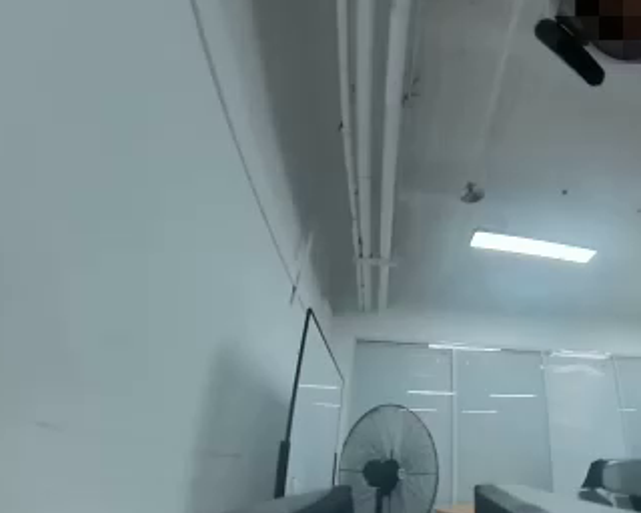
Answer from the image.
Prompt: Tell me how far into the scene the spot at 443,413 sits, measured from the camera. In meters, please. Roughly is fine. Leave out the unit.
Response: 2.6

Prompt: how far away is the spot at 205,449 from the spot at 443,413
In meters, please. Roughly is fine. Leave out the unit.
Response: 2.5

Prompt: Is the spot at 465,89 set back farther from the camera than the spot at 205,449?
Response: yep

